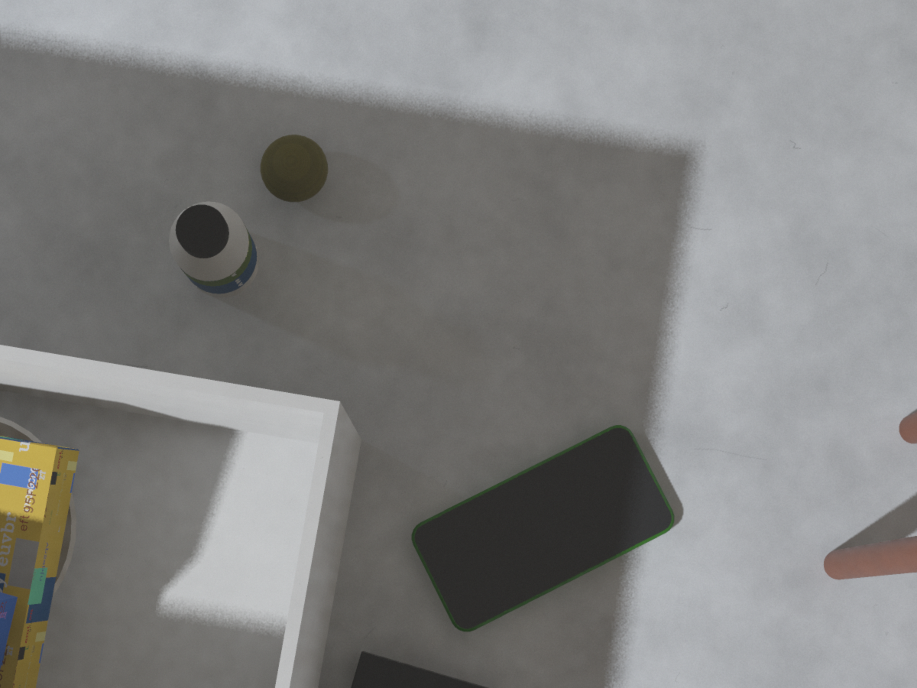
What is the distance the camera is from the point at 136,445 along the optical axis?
48.05 inches

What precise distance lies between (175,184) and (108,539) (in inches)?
9.07

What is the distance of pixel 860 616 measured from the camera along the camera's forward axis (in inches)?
47.56

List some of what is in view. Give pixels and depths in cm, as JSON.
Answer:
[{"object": "phone", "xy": [542, 528], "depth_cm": 120.8}]

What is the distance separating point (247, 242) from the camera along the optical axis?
117.1 centimetres

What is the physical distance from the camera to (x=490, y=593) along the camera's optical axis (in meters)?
1.202

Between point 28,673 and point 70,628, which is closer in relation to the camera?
point 28,673

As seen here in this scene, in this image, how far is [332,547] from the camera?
3.683ft

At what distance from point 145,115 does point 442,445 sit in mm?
288

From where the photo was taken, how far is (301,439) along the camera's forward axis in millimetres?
1207

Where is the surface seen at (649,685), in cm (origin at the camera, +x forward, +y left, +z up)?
(120.2, -11.8, -21.2)

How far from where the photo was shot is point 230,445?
122.0 centimetres

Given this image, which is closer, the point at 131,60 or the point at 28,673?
the point at 28,673

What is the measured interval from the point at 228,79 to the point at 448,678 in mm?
409

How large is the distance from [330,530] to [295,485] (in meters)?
0.132

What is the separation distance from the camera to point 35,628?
1.128m

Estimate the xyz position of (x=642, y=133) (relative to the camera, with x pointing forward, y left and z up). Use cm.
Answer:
(125.1, -11.9, 13.6)

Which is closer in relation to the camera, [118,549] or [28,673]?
[28,673]
